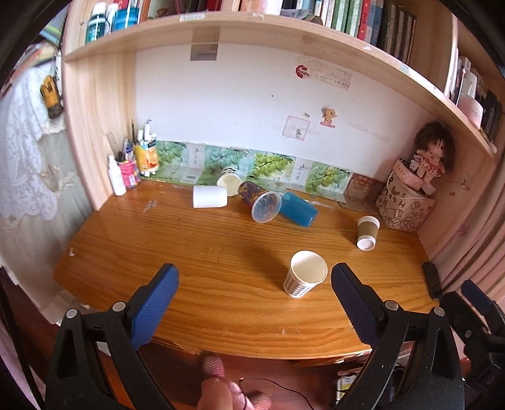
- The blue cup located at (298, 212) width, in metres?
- 0.067 m
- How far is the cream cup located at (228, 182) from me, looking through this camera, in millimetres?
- 557 mm
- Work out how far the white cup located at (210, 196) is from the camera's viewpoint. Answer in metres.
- 0.504 m
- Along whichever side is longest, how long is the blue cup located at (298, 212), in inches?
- 4.0 in
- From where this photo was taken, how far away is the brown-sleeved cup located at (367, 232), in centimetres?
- 47.1 cm
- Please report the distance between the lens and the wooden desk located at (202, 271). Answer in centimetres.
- 38.7 cm
